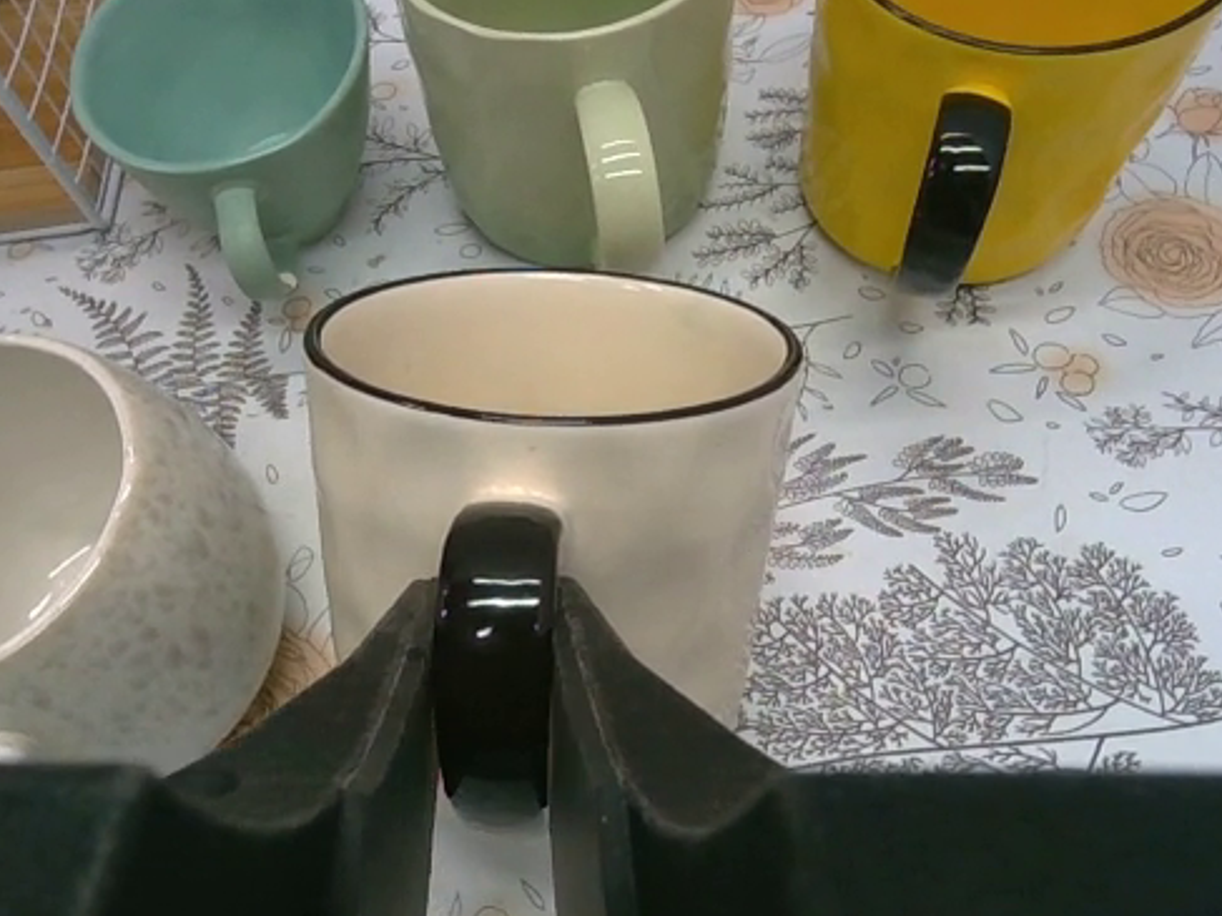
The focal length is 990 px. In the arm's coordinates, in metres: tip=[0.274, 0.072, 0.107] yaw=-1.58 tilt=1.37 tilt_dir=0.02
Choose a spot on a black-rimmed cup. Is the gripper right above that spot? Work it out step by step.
Black-rimmed cup: pixel (548, 390)
Where the gripper would land: (493, 604)
Offset right in the picture ~ 0.007 m
Offset up in the picture ~ 0.053 m
Picture right, in the arm's axes = (cos(yaw), sin(yaw)) = (cos(-1.58), sin(-1.58)) = (-0.009, -1.000)
Picture up, in the arm's axes = (-sin(yaw), cos(yaw)) = (1.000, -0.009)
Move = offset right * picture right + offset up * picture up = 0.007 * (-0.009, -1.000) + 0.053 * (1.000, -0.009) = (0.053, -0.007) m
Target = tip + move = (0.274, 0.072) + (0.053, -0.007) = (0.327, 0.065) m
Distance to move = sqrt(0.053**2 + (-0.007)**2) = 0.053 m
Lined up (within 0.02 m)? 0.053 >= 0.02, so no
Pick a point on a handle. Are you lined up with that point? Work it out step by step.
Handle: pixel (957, 197)
Where the gripper would land: (493, 604)
Offset right in the picture ~ 0.092 m
Offset up in the picture ~ 0.094 m
Picture right, in the arm's axes = (cos(yaw), sin(yaw)) = (cos(-1.58), sin(-1.58)) = (-0.009, -1.000)
Picture up, in the arm's axes = (-sin(yaw), cos(yaw)) = (1.000, -0.009)
Move = offset right * picture right + offset up * picture up = 0.092 * (-0.009, -1.000) + 0.094 * (1.000, -0.009) = (0.093, -0.093) m
Target = tip + move = (0.274, 0.072) + (0.093, -0.093) = (0.367, -0.021) m
Distance to move = sqrt(0.093**2 + (-0.093)**2) = 0.132 m
Lined up (within 0.02 m)? 0.132 >= 0.02, so no
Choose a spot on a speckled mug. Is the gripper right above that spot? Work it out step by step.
Speckled mug: pixel (13, 560)
Where the gripper would land: (493, 604)
Offset right in the picture ~ -0.139 m
Offset up in the picture ~ 0.049 m
Picture right, in the arm's axes = (cos(yaw), sin(yaw)) = (cos(-1.58), sin(-1.58)) = (-0.009, -1.000)
Picture up, in the arm's axes = (-sin(yaw), cos(yaw)) = (1.000, -0.009)
Move = offset right * picture right + offset up * picture up = -0.139 * (-0.009, -1.000) + 0.049 * (1.000, -0.009) = (0.050, 0.139) m
Target = tip + move = (0.274, 0.072) + (0.050, 0.139) = (0.324, 0.211) m
Distance to move = sqrt(0.050**2 + 0.139**2) = 0.148 m
Lined up (within 0.02 m)? 0.148 >= 0.02, so no
